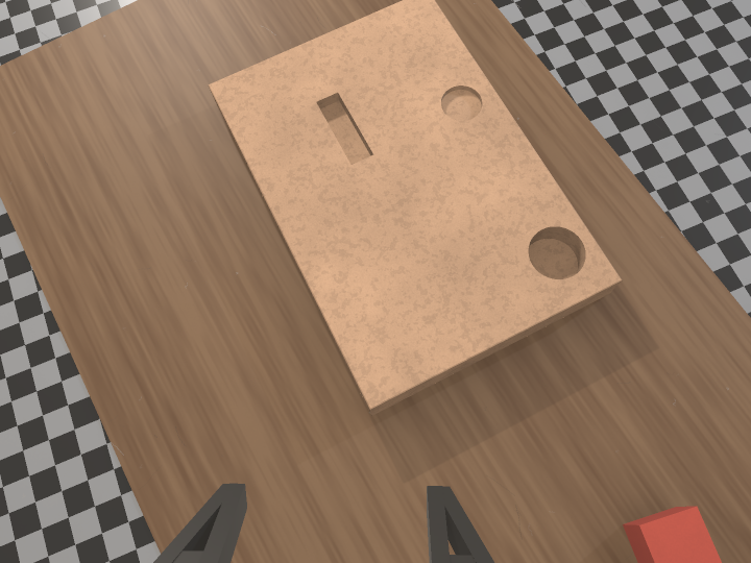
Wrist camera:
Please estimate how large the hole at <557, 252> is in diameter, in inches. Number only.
1.1

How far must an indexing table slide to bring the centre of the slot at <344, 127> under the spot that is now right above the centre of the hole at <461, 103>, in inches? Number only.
2.6

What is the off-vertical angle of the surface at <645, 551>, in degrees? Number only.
1

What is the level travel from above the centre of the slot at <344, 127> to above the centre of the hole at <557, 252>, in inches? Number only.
5.3

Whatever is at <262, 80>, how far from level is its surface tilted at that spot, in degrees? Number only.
0

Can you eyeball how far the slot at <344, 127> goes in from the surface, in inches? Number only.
0.3

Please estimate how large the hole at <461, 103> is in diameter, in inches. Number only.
0.9

